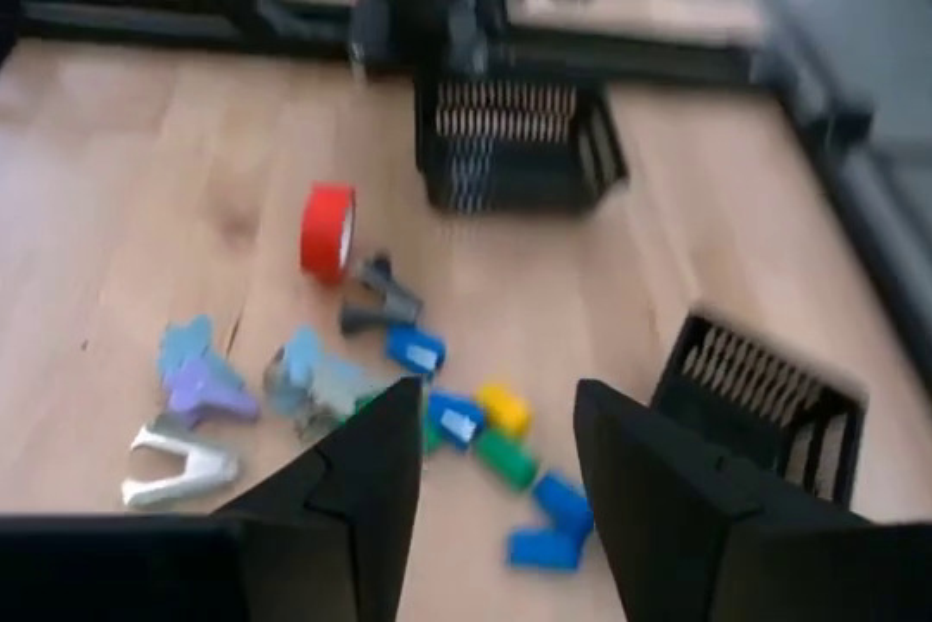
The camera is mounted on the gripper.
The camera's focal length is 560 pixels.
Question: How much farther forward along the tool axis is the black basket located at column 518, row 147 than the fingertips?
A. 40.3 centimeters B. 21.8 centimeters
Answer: A

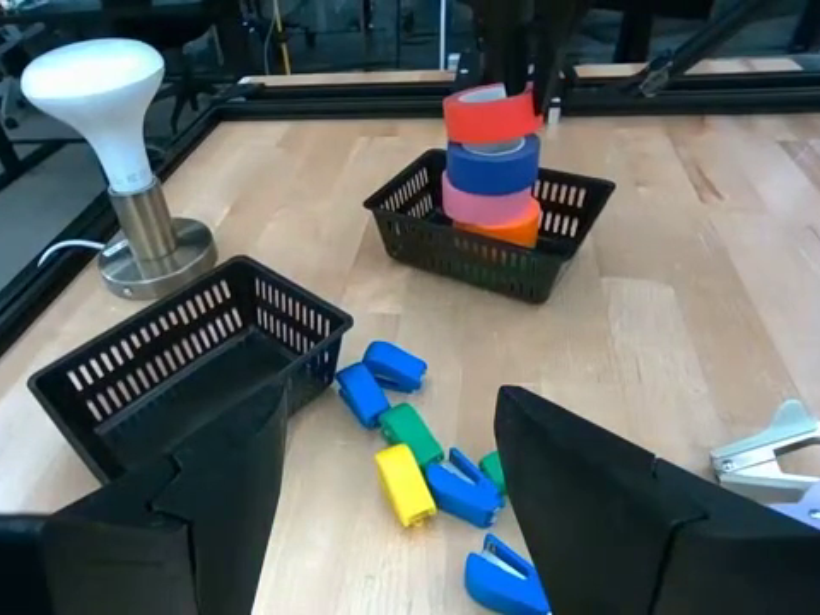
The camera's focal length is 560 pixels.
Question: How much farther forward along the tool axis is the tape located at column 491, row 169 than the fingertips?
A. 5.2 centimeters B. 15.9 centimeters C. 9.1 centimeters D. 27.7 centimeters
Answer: D

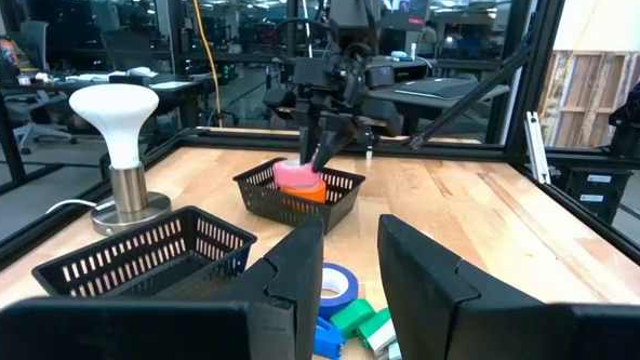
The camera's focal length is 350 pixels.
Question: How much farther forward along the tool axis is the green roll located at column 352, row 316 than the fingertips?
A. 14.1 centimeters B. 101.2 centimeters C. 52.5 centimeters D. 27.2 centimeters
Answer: A

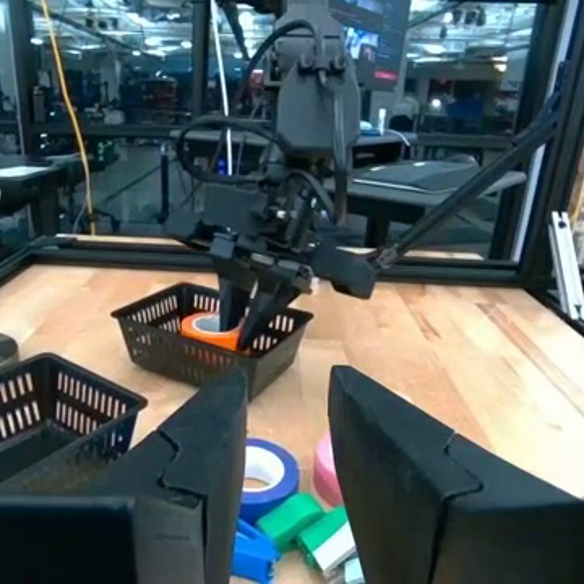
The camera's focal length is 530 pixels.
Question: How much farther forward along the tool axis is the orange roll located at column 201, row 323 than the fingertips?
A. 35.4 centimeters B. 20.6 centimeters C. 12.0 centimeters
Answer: A

